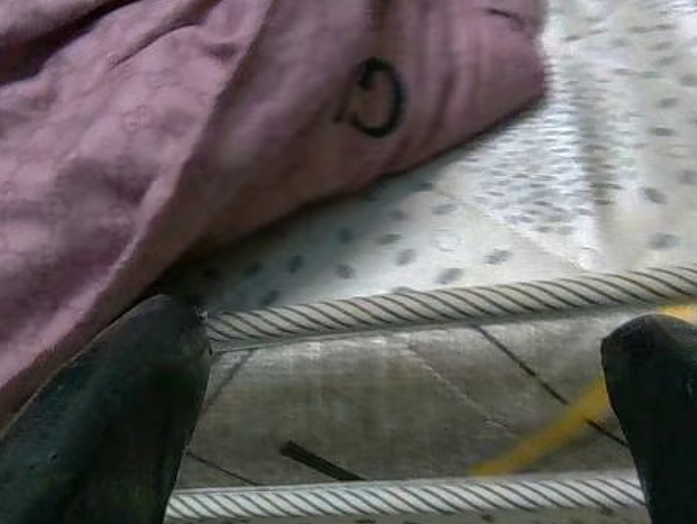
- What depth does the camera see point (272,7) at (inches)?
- approximately 7.0 inches
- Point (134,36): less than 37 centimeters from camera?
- yes
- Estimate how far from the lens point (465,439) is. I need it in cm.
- approximately 19.1 centimeters
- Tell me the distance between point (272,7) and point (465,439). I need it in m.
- approximately 0.137 meters
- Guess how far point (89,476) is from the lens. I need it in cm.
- approximately 6.1 centimeters
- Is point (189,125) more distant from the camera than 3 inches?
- yes
